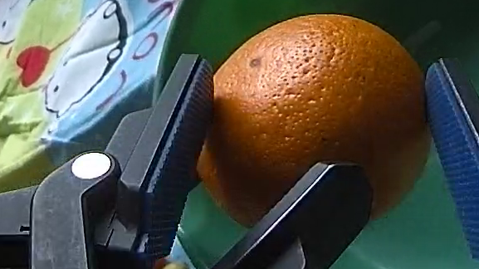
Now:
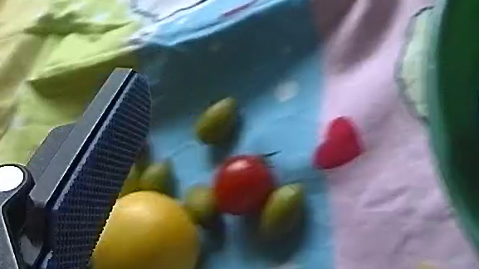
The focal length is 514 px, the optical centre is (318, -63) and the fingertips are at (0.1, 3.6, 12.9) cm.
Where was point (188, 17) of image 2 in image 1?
[78, 110]
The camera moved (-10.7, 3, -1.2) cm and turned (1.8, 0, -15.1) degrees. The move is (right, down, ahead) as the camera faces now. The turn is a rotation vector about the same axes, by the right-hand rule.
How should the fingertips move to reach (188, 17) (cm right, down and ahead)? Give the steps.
Same point in image 1: (78, 110)
Lens distortion: too large to triangulate
Depth by eye ≈ 31.4 cm
Right of the camera ≈ -8.1 cm
Down from the camera ≈ 5.0 cm
From the fingertips = (right, down, depth) - fingertips = (-8.1, 5.0, 31.4) - (0.1, 3.6, 12.9) = (-8.2, 1.4, 18.5) cm
Between the fingers? no
